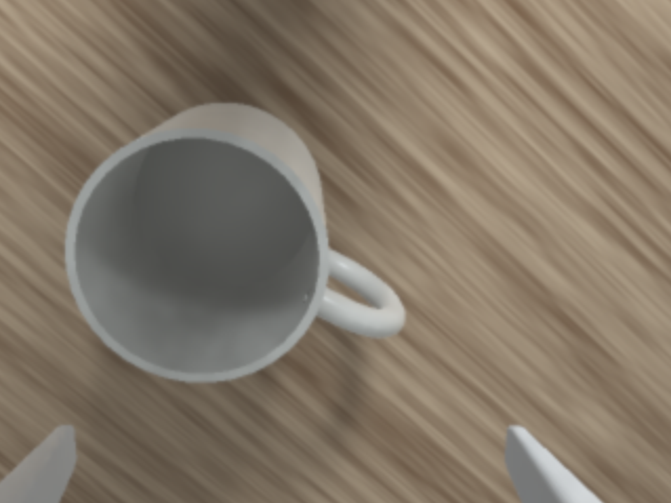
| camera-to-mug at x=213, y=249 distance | 31.6 centimeters. |
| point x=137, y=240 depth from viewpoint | 30.2 centimeters. |
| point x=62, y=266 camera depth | 31.9 centimeters. |
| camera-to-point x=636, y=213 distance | 32.4 centimeters. |
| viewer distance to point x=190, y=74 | 29.9 centimeters. |
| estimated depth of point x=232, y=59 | 29.8 centimeters. |
